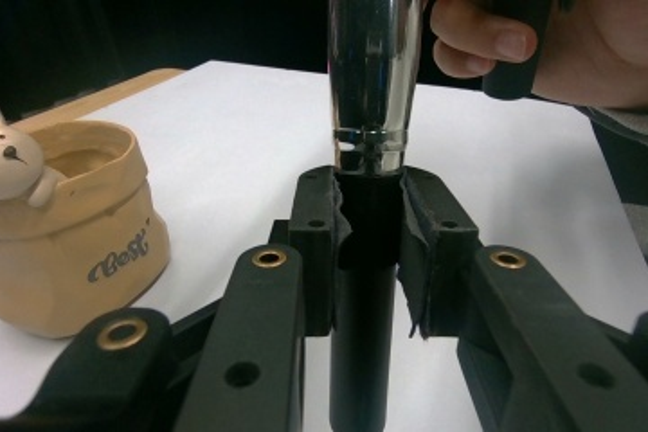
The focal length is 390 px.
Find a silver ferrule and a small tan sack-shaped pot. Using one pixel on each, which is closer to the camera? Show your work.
Silver ferrule: pixel (373, 49), depth ≈ 7.8 cm
Small tan sack-shaped pot: pixel (69, 238), depth ≈ 16.3 cm
Depths: 7.8 < 16.3
Answer: silver ferrule
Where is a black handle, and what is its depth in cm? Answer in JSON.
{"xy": [506, 83], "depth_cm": 20.4}
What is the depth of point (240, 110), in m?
0.44
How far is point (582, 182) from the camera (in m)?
0.32
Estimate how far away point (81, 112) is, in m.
0.45
